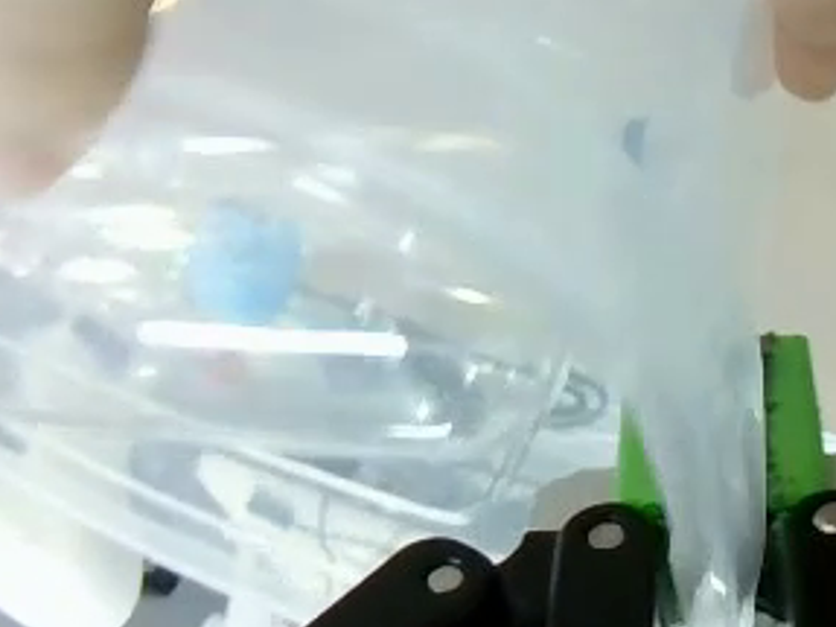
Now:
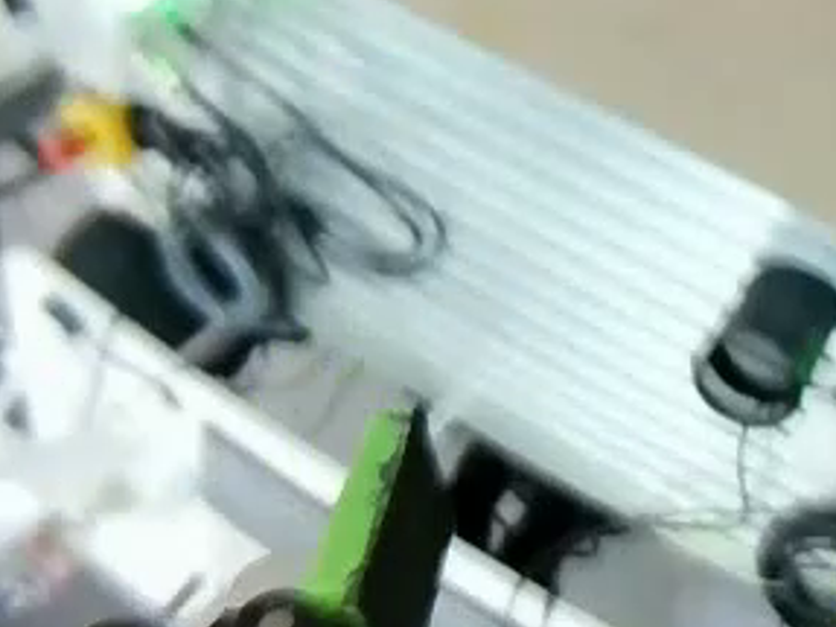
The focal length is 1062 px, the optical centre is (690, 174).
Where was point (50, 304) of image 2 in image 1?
[250, 496]
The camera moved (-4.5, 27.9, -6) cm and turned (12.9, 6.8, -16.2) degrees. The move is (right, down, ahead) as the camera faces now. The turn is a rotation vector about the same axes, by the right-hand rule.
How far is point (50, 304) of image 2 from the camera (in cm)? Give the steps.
Match in image 1: (250, 496)
Lens distortion: too large to triangulate
Estimated depth: about 99.2 cm
